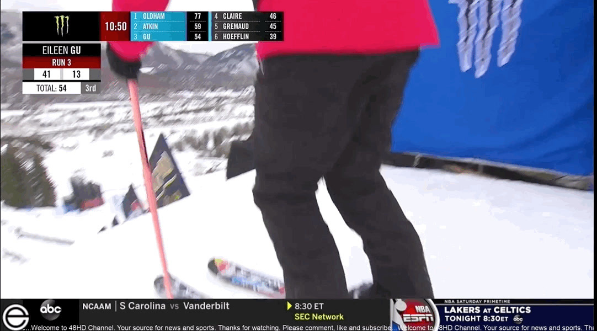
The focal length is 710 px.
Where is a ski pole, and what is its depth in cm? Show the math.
Position in the image: (149, 181)
Edges: (131, 79), (169, 298)
Size in the image = √((169 − 131)² + (298 − 79)²) = 222 px
Actual size ≈ 79.5 cm
Distance = focal length × actual size ÷ size in the image = 710 × 79.5 ÷ 222 = 254.3 cm
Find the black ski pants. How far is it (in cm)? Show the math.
Position in the image: (348, 161)
Edges: (315, 56), (348, 295)
Size in the image = √((348 − 315)² + (295 − 56)²) = 241 px
Actual size ≈ 84.6 cm
Distance = focal length × actual size ÷ size in the image = 710 × 84.6 ÷ 241 = 249.2 cm
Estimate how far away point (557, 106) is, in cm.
261.3
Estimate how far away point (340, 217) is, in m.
2.534
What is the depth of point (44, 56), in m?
2.487
